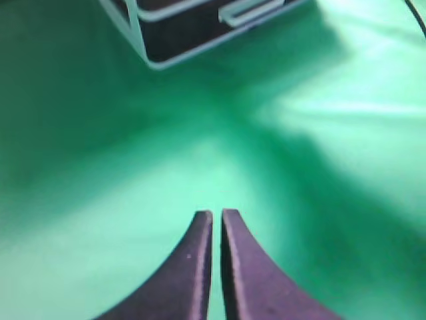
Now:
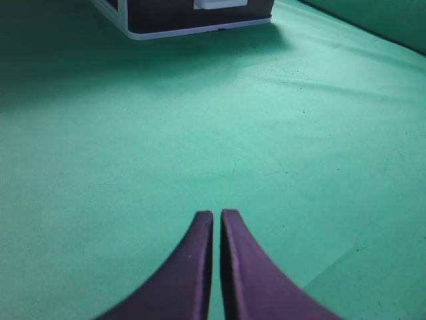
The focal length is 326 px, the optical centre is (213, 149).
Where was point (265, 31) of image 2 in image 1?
[309, 20]
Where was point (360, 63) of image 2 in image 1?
[419, 64]
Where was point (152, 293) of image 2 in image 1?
on the gripper
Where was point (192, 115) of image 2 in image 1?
[224, 191]
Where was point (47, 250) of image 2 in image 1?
out of view
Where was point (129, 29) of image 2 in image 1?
[148, 59]
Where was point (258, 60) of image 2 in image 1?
[296, 81]
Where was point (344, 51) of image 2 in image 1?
[402, 41]
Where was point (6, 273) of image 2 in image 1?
out of view
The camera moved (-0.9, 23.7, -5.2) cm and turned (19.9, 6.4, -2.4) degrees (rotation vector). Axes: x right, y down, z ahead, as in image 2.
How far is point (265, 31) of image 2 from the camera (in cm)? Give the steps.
Same point in image 1: (309, 20)
Lens distortion: small
With the camera's turn undone = (309, 20) rotated by (-19.9, -6.4, 2.4) degrees = (268, 144)
Parallax in y = 144 - 31 = 113 px
Pixels from centre = 144 - 149 = -5 px
Depth = (focal length * move down - pixels from centre * move ahead) / parallax = (326 * 23.7 - (-5) * (-5.2)) / 113 = (7726.2 - 26) / 113 = 7700.2 / 113 = 68.1 cm
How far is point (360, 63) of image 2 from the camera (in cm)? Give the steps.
Same point in image 1: (419, 64)
Lens distortion: small
With the camera's turn undone = (419, 64) rotated by (-19.9, -6.4, 2.4) degrees = (368, 188)
Parallax in y = 188 - 63 = 125 px
Pixels from centre = 188 - 149 = 39 px
Depth = (focal length * move down - pixels from centre * move ahead) / parallax = (326 * 23.7 - 39 * (-5.2)) / 125 = (7726.2 - (-202.8)) / 125 = 7929 / 125 = 63.4 cm
